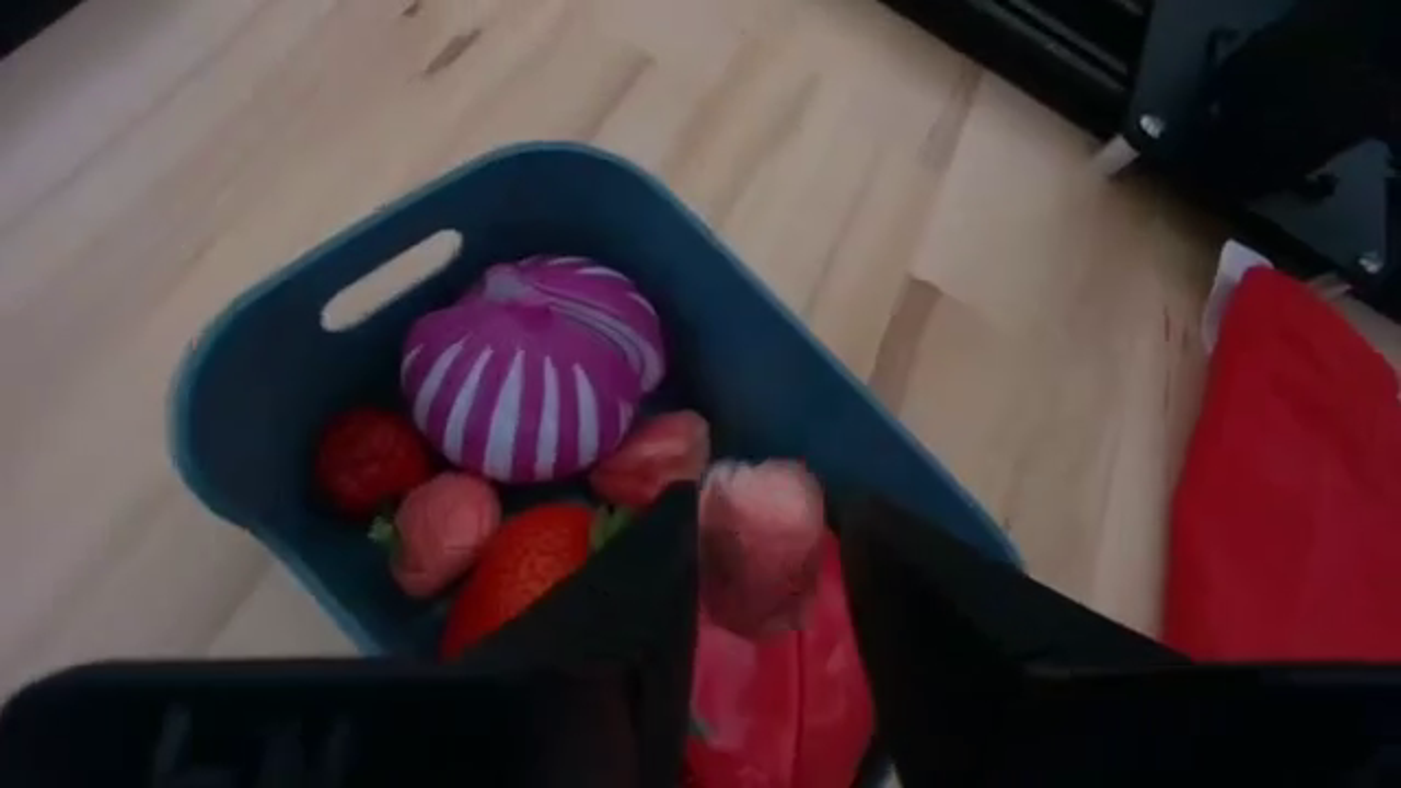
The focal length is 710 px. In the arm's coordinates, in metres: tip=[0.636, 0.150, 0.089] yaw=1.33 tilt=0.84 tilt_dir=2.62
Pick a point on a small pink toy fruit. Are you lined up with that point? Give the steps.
Small pink toy fruit: at (762, 532)
Going straight down, the gripper lands at: (770, 524)
Gap right in the picture ≈ -0.003 m
Gap up in the picture ≈ -0.003 m
Picture right, in the arm's axes = (cos(yaw), sin(yaw)) = (cos(1.33), sin(1.33)) = (0.238, 0.971)
Picture up, in the arm's axes = (-sin(yaw), cos(yaw)) = (-0.971, 0.238)
Move = gap right · picture right + gap up · picture up = -0.003 · (0.238, 0.971) + (-0.003) · (-0.971, 0.238) = (0.002, -0.004) m
Target = tip + move = (0.636, 0.150) + (0.002, -0.004) = (0.638, 0.146) m
Distance to move = √(0.002² + (-0.004)²) = 0.004 m
Lined up (within 0.02 m)? 0.004 < 0.02, so yes
